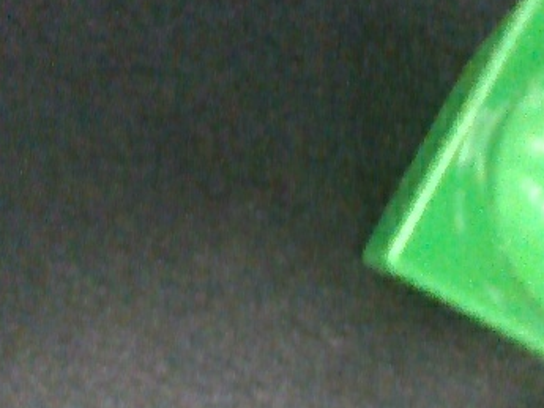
In this picture, how far from the camera is the surface at (226,128)?
About 12.9 centimetres.

Measure how far the surface at (317,60) and the surface at (226,128) are from each other.
About 1.5 centimetres.

What's the spatial distance between the surface at (275,326) and the surface at (158,374)?
About 1.7 centimetres.

Does the surface at (158,374) fall at a range of less than 30 centimetres from the camera? (yes/no)
Yes.

For this image, determine the depth of the surface at (275,326).
About 12.7 centimetres.

